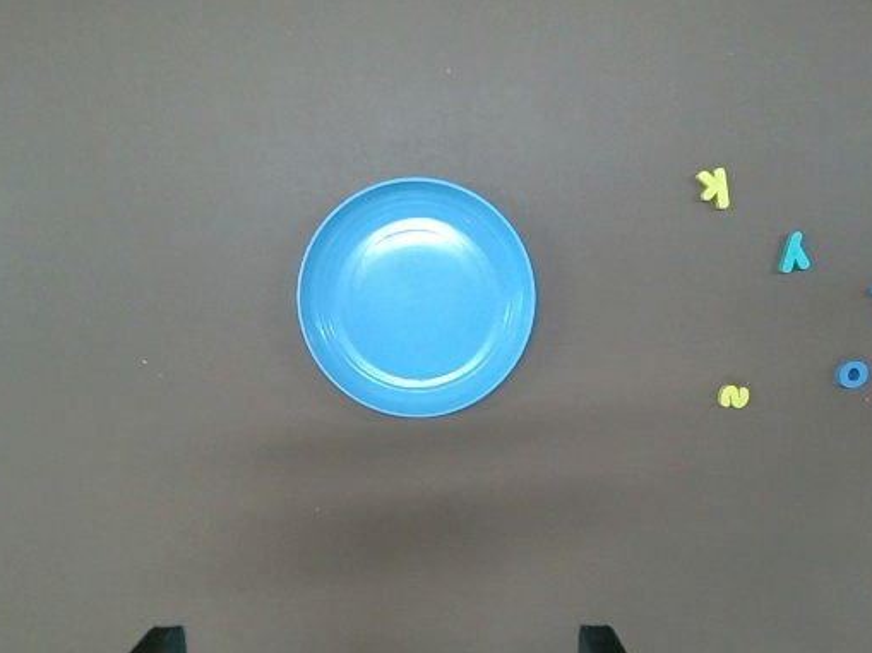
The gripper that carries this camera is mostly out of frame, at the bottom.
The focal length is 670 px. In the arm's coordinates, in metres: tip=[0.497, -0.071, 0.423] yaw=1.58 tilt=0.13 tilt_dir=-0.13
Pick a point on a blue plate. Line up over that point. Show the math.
Blue plate: pixel (415, 295)
Going straight down, the gripper lands at: (423, 356)
Offset right in the image ~ -0.006 m
Offset up in the image ~ 0.052 m
Image right, in the arm's axes = (cos(yaw), sin(yaw)) = (cos(1.58), sin(1.58)) = (-0.009, 1.000)
Image up, in the arm's axes = (-sin(yaw), cos(yaw)) = (-1.000, -0.009)
Move = offset right * image right + offset up * image up = -0.006 * (-0.009, 1.000) + 0.052 * (-1.000, -0.009) = (-0.052, -0.006) m
Target = tip + move = (0.497, -0.071) + (-0.052, -0.006) = (0.445, -0.077) m
Length of the move = sqrt((-0.052)**2 + (-0.006)**2) = 0.052 m
Lined up already (within 0.02 m)? 0.052 >= 0.02, so no
